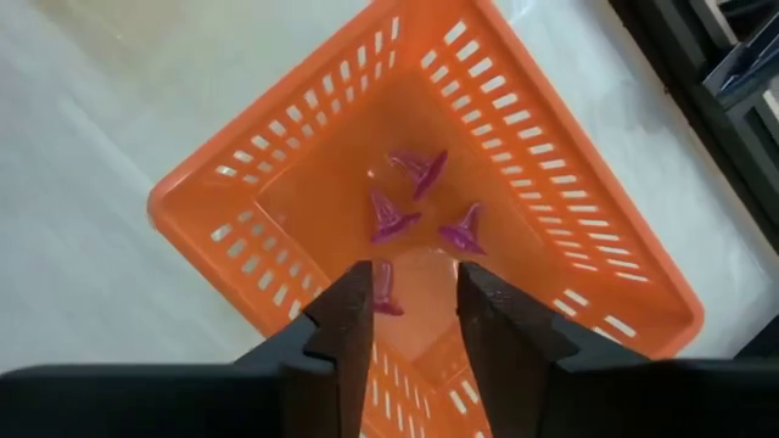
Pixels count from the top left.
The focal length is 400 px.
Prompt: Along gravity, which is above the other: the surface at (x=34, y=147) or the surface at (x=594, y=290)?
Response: the surface at (x=594, y=290)

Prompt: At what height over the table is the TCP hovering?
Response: 2.7 in

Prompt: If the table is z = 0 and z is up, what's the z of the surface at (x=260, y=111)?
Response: 2.3 in

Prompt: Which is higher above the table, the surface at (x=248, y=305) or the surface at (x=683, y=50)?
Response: the surface at (x=248, y=305)

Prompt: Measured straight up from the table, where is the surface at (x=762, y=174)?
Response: 0.6 in

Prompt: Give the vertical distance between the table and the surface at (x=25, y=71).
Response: 0.0 in

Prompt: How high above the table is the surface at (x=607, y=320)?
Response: 1.4 in

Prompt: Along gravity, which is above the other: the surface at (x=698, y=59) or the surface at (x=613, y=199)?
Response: the surface at (x=613, y=199)

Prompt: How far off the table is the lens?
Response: 6.8 in

